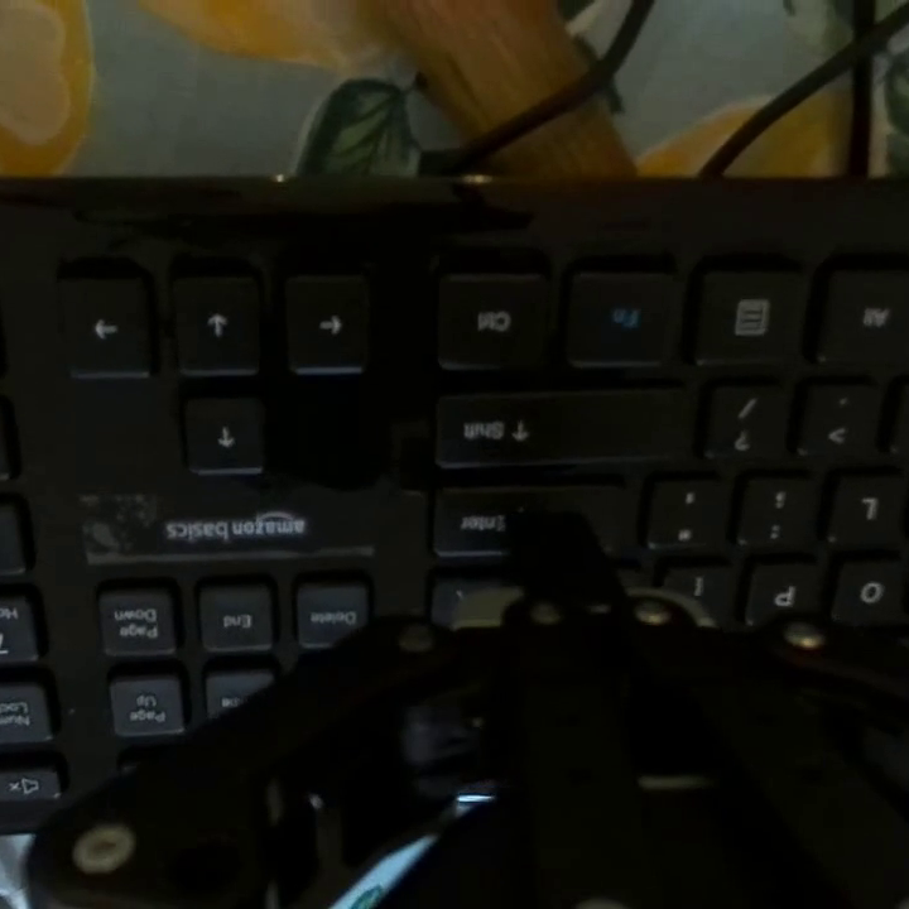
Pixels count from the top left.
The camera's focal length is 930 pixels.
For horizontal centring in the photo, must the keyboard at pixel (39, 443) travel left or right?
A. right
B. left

A

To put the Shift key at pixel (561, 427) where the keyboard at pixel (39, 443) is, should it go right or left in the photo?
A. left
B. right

A

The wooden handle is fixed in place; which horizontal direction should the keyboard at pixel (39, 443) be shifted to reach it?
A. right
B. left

A

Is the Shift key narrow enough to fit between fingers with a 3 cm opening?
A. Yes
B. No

A

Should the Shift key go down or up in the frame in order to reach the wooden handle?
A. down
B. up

B

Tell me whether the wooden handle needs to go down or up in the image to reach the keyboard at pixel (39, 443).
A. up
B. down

B

